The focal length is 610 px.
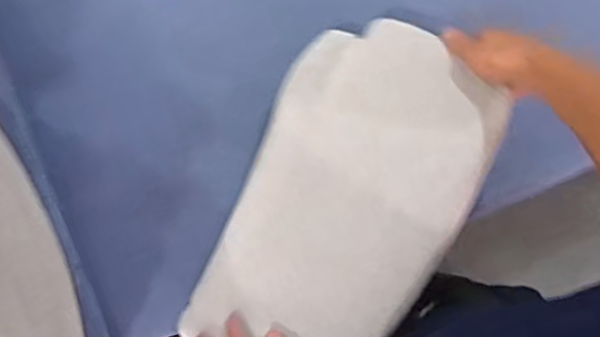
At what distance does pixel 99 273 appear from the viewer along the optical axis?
0.730 m

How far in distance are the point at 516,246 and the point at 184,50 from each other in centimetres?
103.1

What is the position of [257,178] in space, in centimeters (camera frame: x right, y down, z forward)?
(-4.8, 1.1, 68.3)

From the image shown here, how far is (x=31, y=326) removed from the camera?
533 mm

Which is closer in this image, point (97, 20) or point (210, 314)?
point (210, 314)

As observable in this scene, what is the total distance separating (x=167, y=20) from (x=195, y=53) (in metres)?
0.061

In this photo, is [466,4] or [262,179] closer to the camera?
[262,179]

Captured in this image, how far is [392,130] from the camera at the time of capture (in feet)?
2.206

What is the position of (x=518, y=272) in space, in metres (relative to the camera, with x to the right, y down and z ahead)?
(0.555, 0.265, 1.550)

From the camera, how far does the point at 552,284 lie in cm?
148.4

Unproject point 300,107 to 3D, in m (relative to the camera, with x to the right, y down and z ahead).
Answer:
(0.001, -0.068, 0.688)

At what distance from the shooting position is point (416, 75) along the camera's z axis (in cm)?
70.1

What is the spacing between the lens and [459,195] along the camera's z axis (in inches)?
25.61

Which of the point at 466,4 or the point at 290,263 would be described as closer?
the point at 290,263

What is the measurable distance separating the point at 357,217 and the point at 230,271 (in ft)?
0.500

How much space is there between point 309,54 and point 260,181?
166mm

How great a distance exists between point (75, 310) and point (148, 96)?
33.4 cm

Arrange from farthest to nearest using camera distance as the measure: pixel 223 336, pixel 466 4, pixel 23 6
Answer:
pixel 466 4
pixel 23 6
pixel 223 336

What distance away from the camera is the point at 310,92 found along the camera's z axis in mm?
696

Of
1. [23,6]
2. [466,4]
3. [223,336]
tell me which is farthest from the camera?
[466,4]

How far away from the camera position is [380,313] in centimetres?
64.0

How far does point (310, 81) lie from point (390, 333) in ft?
0.962

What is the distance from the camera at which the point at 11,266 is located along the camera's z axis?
54.8 centimetres
